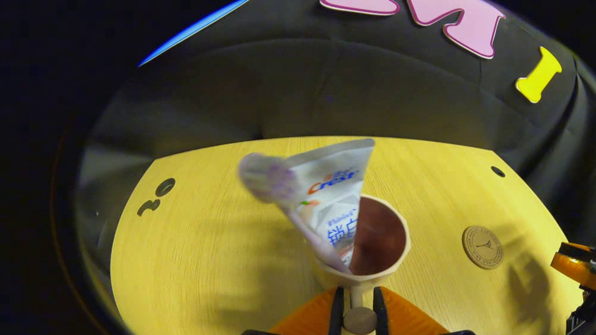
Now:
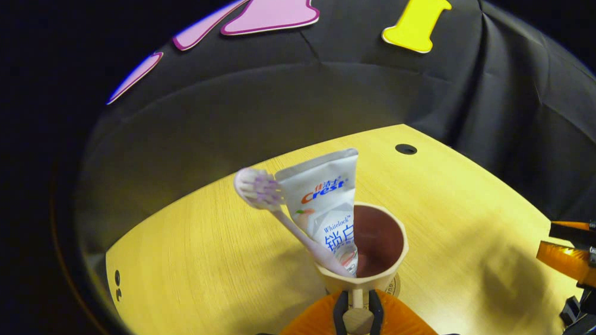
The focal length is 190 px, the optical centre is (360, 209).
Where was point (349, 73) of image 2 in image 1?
[486, 103]
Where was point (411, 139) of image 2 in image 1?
[499, 165]
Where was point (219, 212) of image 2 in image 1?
[374, 163]
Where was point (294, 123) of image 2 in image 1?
[442, 122]
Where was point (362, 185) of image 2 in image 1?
[478, 184]
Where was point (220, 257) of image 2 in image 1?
[382, 196]
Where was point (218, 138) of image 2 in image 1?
[393, 106]
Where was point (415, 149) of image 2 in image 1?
[503, 174]
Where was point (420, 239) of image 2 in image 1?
[511, 228]
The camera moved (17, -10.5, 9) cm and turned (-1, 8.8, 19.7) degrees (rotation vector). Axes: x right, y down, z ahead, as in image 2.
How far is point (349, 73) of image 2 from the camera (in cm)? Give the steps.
Match in image 1: (486, 103)
Lens distortion: too large to triangulate
Depth ≈ 27.9 cm
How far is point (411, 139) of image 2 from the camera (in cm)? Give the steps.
Match in image 1: (499, 165)
Lens distortion: too large to triangulate
Depth ≈ 46.9 cm
